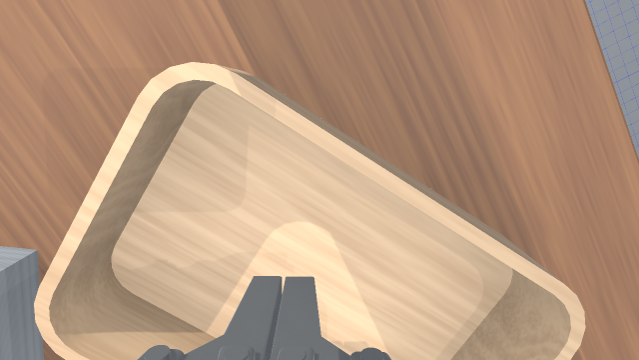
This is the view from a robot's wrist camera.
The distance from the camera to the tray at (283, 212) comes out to 13.6 cm.
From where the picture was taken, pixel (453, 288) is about 14.3 cm away.
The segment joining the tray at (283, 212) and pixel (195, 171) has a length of 3.3 cm.
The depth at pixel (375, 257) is 14.0 cm.
